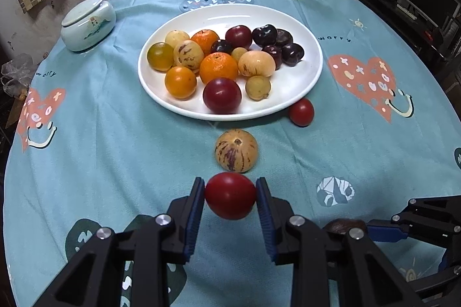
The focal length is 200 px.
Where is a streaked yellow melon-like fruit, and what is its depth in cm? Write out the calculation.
Pixel: (236, 150)
Edge pixels: (214, 146), (258, 154)
Size in the image = √((258 - 214)² + (154 - 146)²) = 45 px
Real size ≈ 4.0 cm
Depth = focal length × real size / size in the image = 200 × 4.0 / 45 = 17.8 cm
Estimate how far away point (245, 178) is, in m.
0.118
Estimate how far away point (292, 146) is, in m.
0.205
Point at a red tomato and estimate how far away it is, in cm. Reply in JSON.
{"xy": [230, 195], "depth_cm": 11.0}
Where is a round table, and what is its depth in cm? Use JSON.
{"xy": [99, 153], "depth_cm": 20.5}
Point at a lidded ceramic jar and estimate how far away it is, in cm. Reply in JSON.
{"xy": [88, 24], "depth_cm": 28.0}
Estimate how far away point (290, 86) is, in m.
0.238
